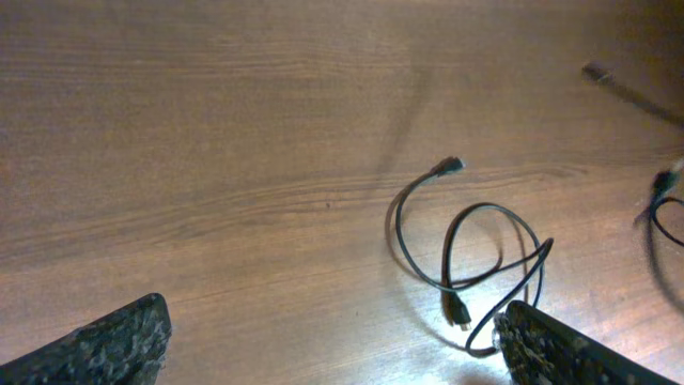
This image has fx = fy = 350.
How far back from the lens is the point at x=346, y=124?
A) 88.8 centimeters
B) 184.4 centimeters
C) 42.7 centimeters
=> C) 42.7 centimeters
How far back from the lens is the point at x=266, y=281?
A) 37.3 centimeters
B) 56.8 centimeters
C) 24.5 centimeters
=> A) 37.3 centimeters
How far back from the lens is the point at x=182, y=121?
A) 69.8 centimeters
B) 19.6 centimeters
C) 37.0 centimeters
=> C) 37.0 centimeters
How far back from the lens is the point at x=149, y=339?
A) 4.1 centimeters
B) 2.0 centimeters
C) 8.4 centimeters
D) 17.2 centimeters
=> C) 8.4 centimeters
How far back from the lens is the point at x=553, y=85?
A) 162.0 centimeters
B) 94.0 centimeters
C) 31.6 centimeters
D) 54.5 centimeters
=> D) 54.5 centimeters
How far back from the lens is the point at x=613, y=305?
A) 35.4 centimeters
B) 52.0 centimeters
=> B) 52.0 centimeters
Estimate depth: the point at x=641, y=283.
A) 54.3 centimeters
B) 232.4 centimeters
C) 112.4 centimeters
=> A) 54.3 centimeters
